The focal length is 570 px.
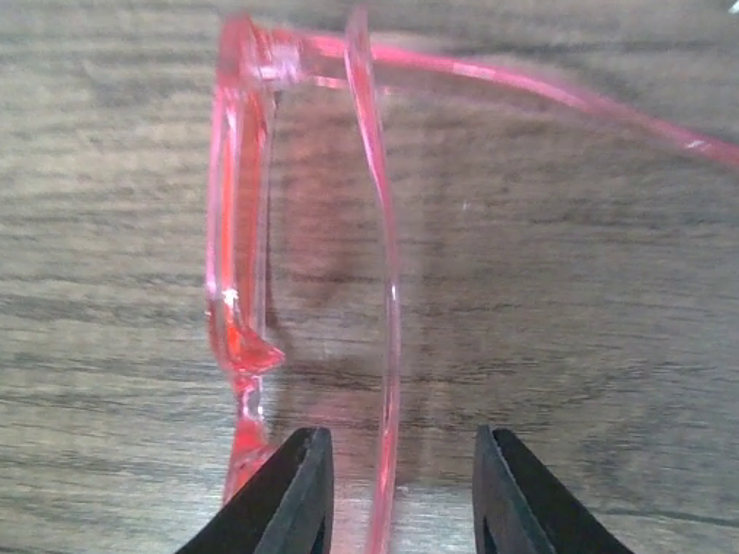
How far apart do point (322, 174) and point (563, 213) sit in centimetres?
5.6

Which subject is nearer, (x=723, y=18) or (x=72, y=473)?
(x=723, y=18)

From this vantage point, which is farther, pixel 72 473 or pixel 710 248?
pixel 72 473

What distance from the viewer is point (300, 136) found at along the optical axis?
5.35 inches

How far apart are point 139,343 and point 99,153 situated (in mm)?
48

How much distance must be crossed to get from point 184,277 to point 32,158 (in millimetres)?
51

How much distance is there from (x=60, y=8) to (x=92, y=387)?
97 millimetres

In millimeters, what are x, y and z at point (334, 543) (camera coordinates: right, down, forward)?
(-8, 62, 134)

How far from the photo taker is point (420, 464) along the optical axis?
0.131 metres

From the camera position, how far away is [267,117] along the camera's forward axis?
0.450ft

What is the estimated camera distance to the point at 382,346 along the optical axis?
13.3cm

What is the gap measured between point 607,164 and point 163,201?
105 millimetres

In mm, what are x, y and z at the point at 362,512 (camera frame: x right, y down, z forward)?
(-2, 54, 133)

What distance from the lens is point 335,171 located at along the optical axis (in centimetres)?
13.5

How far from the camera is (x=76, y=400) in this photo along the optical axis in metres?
0.144

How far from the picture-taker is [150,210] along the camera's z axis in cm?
14.2

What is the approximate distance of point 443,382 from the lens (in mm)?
130

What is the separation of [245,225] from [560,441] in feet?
0.289

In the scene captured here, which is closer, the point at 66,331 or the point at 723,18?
the point at 723,18

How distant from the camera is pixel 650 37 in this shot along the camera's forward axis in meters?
0.123

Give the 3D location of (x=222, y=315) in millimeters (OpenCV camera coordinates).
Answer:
(-35, 9, 138)
